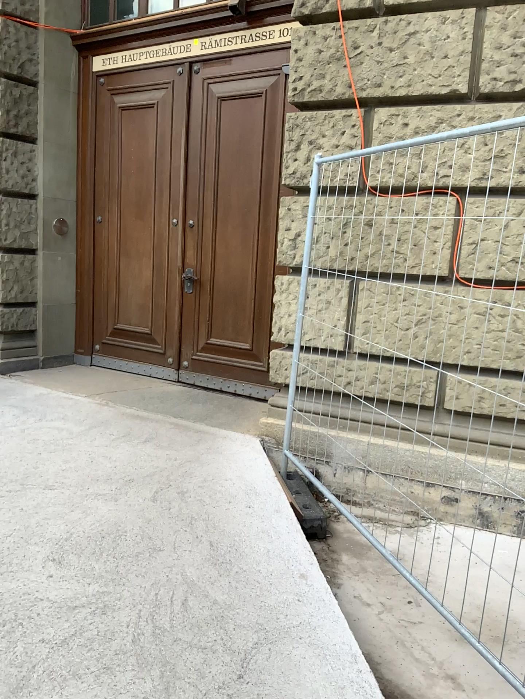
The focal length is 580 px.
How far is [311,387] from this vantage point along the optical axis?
150 inches

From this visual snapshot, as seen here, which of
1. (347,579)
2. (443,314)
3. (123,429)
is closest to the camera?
(347,579)

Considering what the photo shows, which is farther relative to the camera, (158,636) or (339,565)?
(339,565)

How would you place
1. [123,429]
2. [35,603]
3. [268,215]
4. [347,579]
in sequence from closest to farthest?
[35,603] → [347,579] → [123,429] → [268,215]

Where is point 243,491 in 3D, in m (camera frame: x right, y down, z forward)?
(-0.11, 0.79, 3.18)

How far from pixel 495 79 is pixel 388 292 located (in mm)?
1300

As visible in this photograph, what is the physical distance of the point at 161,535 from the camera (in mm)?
2693

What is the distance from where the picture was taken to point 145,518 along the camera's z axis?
9.30 feet

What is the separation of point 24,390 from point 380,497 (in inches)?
118

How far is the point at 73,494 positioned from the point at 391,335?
2018 mm

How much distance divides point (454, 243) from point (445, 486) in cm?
146

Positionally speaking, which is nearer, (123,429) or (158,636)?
(158,636)

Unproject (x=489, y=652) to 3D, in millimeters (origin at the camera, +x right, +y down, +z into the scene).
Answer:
(907, 1227, 2346)

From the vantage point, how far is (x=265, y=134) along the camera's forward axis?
183 inches

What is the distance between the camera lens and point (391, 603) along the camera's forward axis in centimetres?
265

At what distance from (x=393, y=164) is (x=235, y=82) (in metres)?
2.12

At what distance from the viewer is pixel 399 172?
339 cm

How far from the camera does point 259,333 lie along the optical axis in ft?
15.8

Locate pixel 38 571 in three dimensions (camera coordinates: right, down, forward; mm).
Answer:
(-919, 912, 2383)

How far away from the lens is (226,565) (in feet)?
8.14

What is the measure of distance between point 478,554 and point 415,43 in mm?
2863

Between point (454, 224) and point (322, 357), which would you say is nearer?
point (454, 224)

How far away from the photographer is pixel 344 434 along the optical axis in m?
3.75
